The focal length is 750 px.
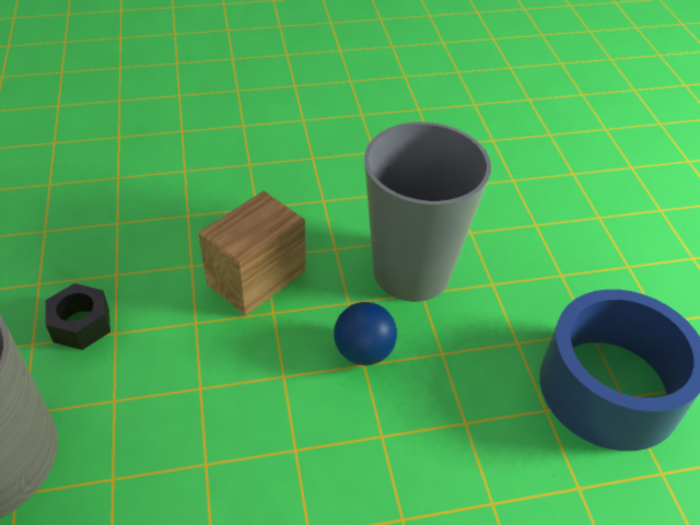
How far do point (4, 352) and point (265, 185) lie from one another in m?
0.29

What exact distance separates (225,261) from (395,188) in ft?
0.44

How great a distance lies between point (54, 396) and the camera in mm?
489

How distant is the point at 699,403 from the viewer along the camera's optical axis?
1.648 feet

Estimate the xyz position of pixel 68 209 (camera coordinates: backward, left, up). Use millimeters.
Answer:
(-606, 227, 43)

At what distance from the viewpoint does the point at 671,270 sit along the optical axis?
583 millimetres

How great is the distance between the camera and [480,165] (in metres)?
0.50

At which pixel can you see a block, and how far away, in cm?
[254,252], 50.3 cm

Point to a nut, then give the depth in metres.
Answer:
(74, 305), 0.530 metres

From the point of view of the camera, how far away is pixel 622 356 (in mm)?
526

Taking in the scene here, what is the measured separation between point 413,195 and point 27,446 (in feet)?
1.00

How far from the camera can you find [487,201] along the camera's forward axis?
0.63 m

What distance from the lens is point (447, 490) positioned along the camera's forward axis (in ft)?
1.49

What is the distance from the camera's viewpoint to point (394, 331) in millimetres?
495

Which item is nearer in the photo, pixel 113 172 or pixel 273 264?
pixel 273 264

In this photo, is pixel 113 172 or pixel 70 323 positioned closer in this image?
pixel 70 323

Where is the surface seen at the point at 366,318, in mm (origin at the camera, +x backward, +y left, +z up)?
(-487, -11, -37)

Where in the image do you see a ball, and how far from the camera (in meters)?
(365,334), 0.484 meters

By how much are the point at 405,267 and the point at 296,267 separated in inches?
3.33

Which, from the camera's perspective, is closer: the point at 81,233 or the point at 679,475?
the point at 679,475
